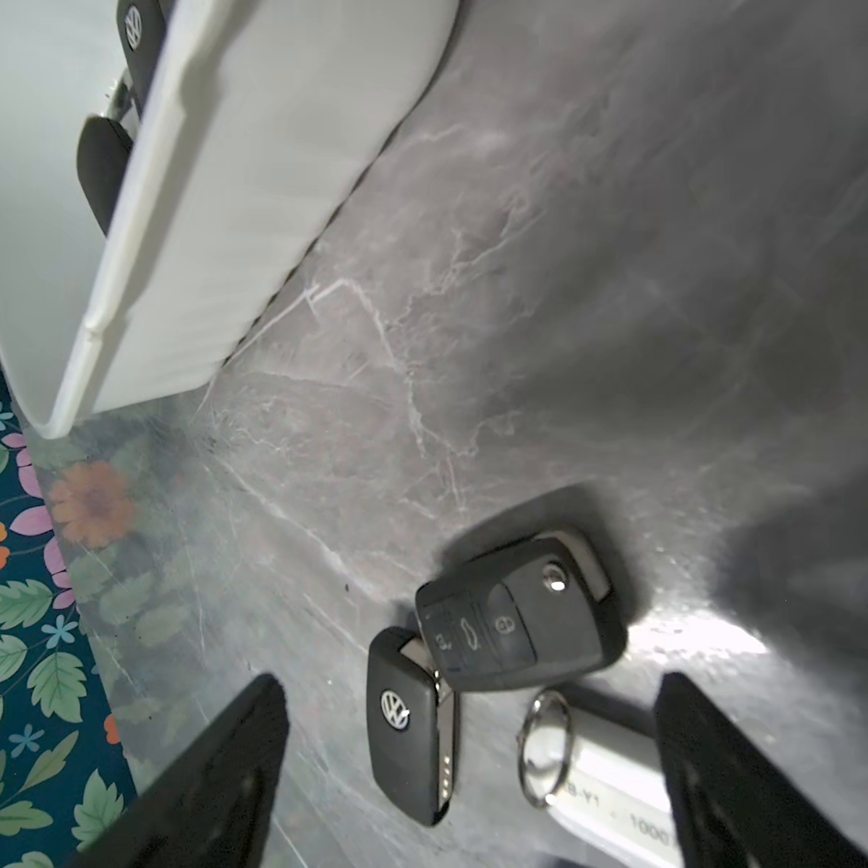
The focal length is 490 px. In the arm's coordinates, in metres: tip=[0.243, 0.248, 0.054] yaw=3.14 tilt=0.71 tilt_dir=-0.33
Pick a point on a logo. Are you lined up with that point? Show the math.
Logo: at (394, 708)
Spot straight below the gripper: (539, 620)
Offset right in the picture ≈ -0.050 m
Offset up in the picture ≈ -0.053 m
Picture right, in the arm's axes = (cos(yaw), sin(yaw)) = (cos(3.14), sin(3.14)) = (-1.000, 0.002)
Picture up, in the arm's axes = (-sin(yaw), cos(yaw)) = (-0.002, -1.000)
Move = offset right × picture right + offset up × picture up = -0.050 × (-1.000, 0.002) + (-0.053) × (-0.002, -1.000) = (0.050, 0.053) m
Goal = tip + move = (0.243, 0.248) + (0.050, 0.053) = (0.293, 0.301) m
Length of the move = √(0.050² + 0.053²) = 0.073 m
Lined up (within 0.02 m)? 0.073 ≥ 0.02, so no
